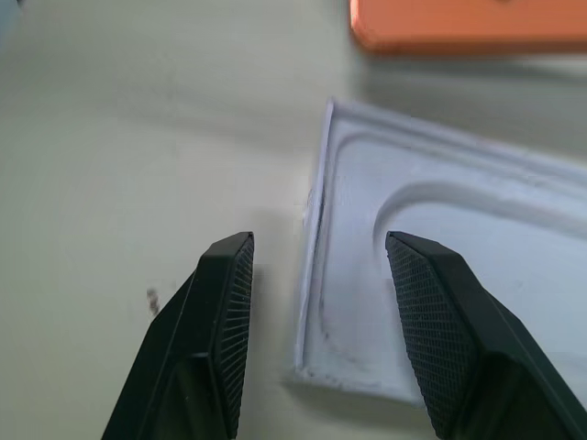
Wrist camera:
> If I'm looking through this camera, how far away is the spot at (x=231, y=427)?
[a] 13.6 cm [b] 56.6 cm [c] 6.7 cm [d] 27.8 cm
c
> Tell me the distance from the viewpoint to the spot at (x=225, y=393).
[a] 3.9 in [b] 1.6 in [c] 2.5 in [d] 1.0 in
c
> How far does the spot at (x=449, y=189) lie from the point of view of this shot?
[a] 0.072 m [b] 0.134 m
b
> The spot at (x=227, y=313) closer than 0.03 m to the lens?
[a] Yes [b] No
b
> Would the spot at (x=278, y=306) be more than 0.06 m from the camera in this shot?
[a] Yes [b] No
a
